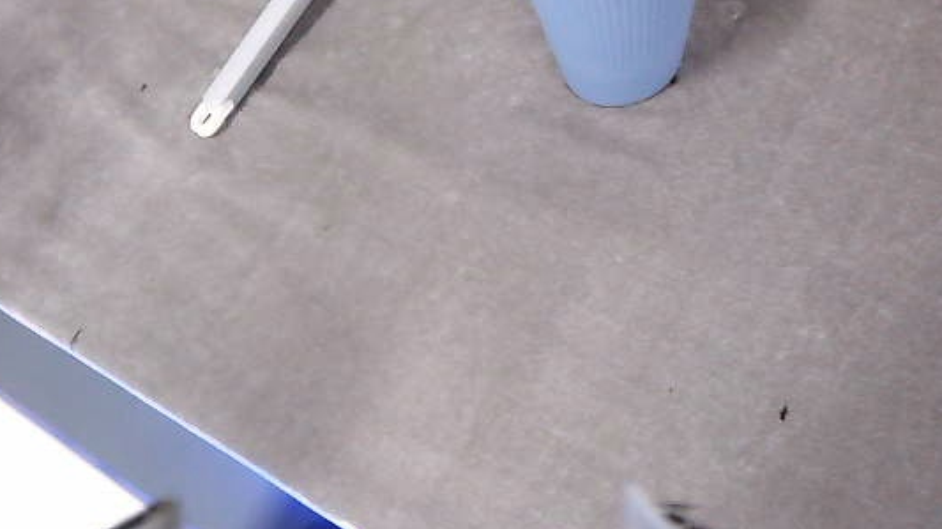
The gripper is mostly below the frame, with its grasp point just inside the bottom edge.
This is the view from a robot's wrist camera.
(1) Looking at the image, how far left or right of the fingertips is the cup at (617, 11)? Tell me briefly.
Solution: Best guess: 3.1 in to the right.
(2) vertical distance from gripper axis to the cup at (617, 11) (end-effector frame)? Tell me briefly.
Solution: Moving 3.4 in up aligns it.
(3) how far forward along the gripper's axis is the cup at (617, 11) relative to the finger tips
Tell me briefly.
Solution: About 8.6 in.
